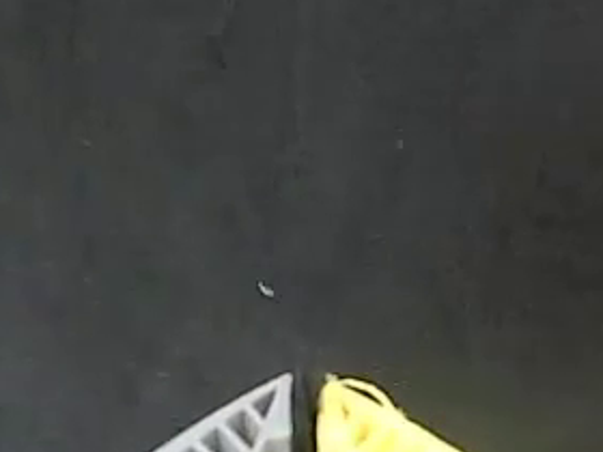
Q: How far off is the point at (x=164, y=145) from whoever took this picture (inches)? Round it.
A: 9 in
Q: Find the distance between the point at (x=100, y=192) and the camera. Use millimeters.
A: 229 mm
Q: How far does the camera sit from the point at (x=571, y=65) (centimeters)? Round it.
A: 22 cm
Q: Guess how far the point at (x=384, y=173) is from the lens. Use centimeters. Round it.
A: 22 cm
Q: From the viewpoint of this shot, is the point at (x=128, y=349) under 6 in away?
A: no
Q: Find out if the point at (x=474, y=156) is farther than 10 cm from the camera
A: yes
